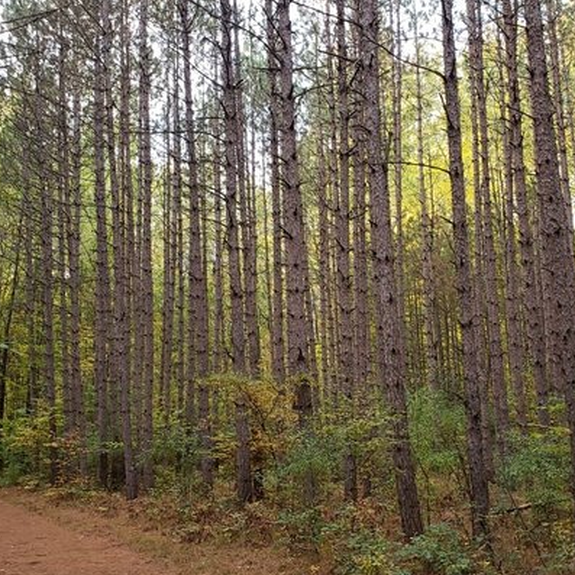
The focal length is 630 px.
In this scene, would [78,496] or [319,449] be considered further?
[78,496]

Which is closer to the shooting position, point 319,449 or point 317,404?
point 319,449

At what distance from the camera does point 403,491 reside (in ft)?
22.5

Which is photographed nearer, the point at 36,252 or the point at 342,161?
the point at 342,161

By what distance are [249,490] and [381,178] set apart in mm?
5948

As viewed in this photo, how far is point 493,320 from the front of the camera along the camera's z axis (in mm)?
12352

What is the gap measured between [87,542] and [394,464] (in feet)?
19.2

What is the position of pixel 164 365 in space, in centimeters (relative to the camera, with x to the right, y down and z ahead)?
(-354, 227, 1845)

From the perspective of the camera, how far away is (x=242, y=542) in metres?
8.79

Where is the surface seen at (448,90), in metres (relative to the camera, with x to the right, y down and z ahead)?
(1.75, -2.13, 6.78)

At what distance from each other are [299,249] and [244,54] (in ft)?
38.3

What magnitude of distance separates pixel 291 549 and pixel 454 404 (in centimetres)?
770

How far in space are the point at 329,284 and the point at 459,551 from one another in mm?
14249

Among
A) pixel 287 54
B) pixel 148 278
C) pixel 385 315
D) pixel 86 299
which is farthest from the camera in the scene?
pixel 86 299

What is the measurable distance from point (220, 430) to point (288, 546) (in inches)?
257

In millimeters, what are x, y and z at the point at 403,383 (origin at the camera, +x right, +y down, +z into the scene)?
(1308, 1075, 7032)

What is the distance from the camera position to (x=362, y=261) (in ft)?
45.7

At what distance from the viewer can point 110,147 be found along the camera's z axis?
1490cm

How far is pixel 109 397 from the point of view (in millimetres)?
18252

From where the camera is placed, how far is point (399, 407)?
22.2ft

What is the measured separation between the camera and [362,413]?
27.3 ft

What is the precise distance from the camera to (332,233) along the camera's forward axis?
72.2 ft

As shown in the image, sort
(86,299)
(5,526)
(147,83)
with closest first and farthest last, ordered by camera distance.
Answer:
(5,526), (147,83), (86,299)
